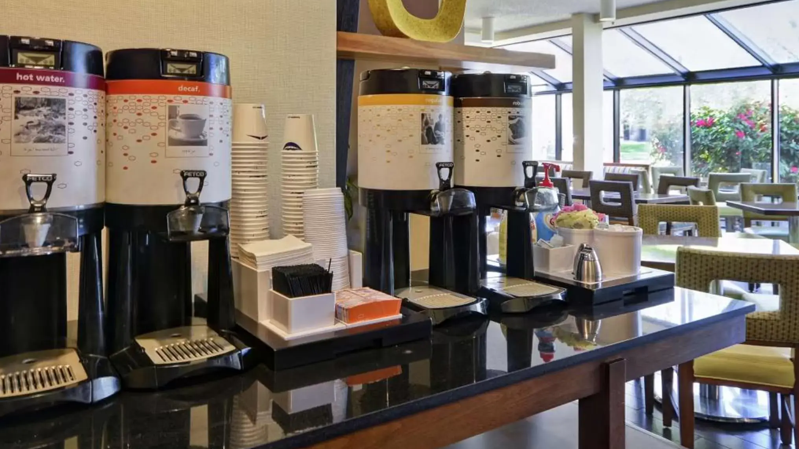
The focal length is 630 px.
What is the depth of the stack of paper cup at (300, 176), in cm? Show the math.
Edge pixels: (299, 114), (299, 237)
Physical size ~ 22.9 cm
Apparent size = 237 - 114 = 123 px
Depth = focal length * physical size / apparent size = 630 * 22.9 / 123 = 117.3 cm
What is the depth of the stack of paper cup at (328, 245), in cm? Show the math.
Edge pixels: (325, 187), (333, 291)
Physical size ~ 18.5 cm
Apparent size = sqrt((333 - 325)**2 + (291 - 187)**2) = 104 px
Depth = focal length * physical size / apparent size = 630 * 18.5 / 104 = 112.1 cm
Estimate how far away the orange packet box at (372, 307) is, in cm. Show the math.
Edge pixels: (334, 307), (401, 301)
Physical size ~ 11.0 cm
Apparent size = sqrt((401 - 334)**2 + (307 - 301)**2) = 67 px
Depth = focal length * physical size / apparent size = 630 * 11.0 / 67 = 103.4 cm
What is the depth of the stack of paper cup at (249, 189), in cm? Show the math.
Edge pixels: (235, 104), (236, 256)
Physical size ~ 26.4 cm
Apparent size = sqrt((236 - 235)**2 + (256 - 104)**2) = 152 px
Depth = focal length * physical size / apparent size = 630 * 26.4 / 152 = 109.4 cm
